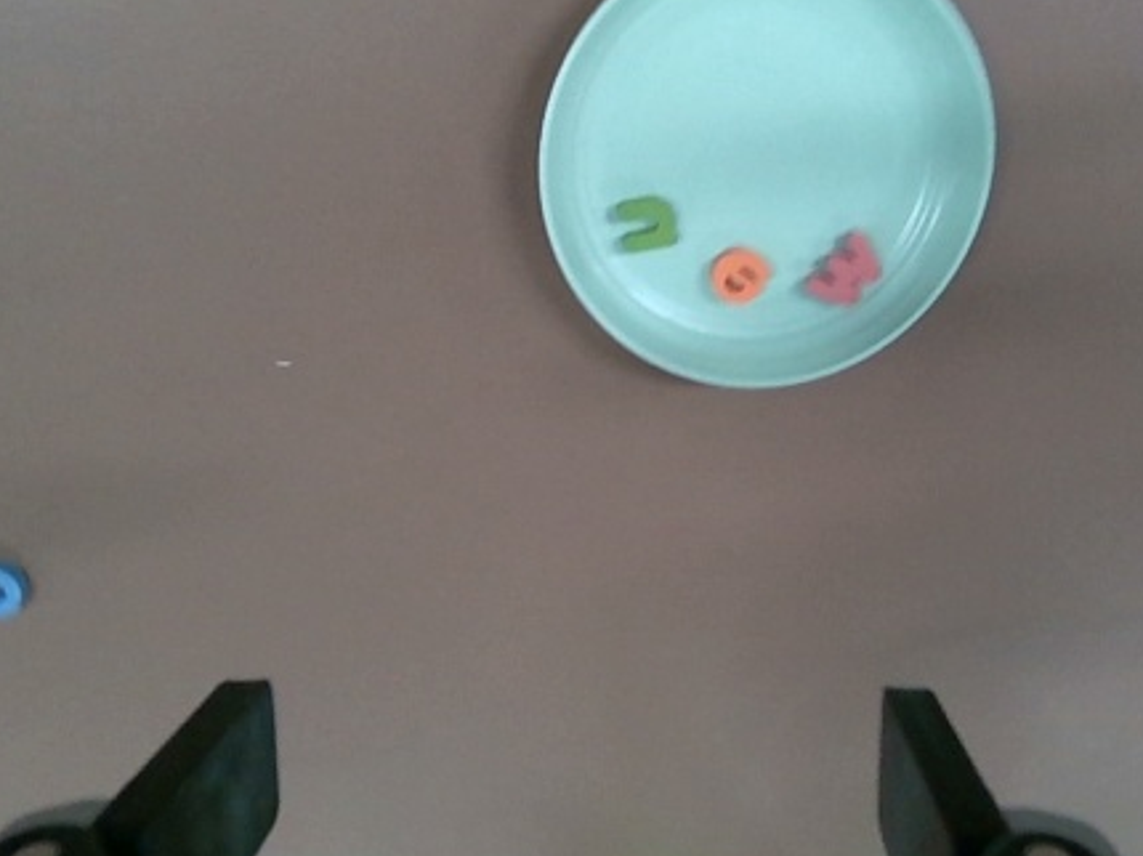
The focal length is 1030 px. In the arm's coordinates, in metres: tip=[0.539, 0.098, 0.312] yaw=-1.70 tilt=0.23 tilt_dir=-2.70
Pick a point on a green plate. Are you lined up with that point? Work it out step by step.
Green plate: pixel (766, 67)
Where the gripper would land: (535, 257)
Error right in the picture ~ 0.103 m
Error up in the picture ~ 0.082 m
Picture right, in the arm's axes = (cos(yaw), sin(yaw)) = (cos(-1.70), sin(-1.70)) = (-0.129, -0.992)
Picture up, in the arm's axes = (-sin(yaw), cos(yaw)) = (0.992, -0.129)
Move = error right * picture right + error up * picture up = 0.103 * (-0.129, -0.992) + 0.082 * (0.992, -0.129) = (0.068, -0.113) m
New position = tip + move = (0.539, 0.098) + (0.068, -0.113) = (0.607, -0.015) m
Distance to move = sqrt(0.068**2 + (-0.113)**2) = 0.132 m
Lined up (within 0.02 m)? 0.132 >= 0.02, so no
